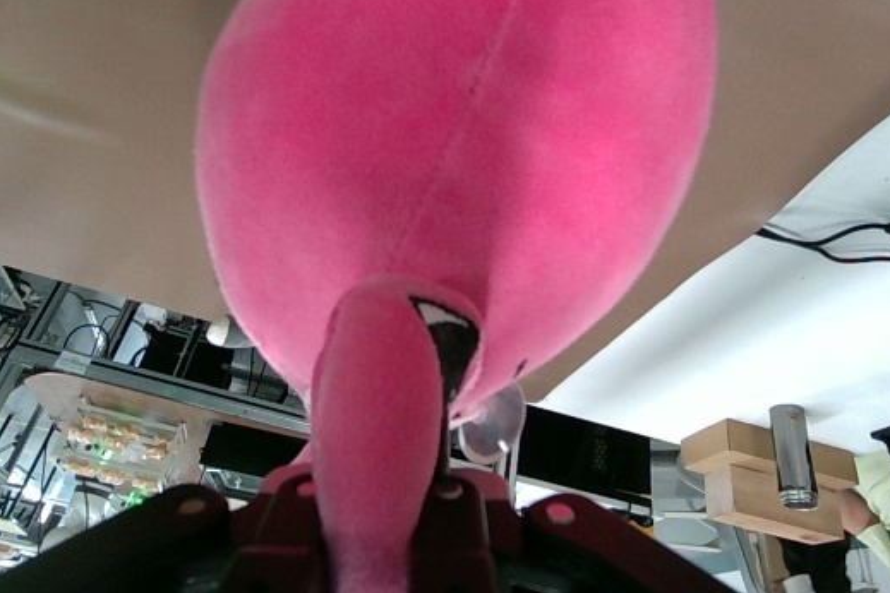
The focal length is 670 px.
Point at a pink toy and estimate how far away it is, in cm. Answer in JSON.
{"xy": [458, 95], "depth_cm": 14.6}
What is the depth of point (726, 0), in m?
0.561
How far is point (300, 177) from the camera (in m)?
0.146
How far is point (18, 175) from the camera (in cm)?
98.9
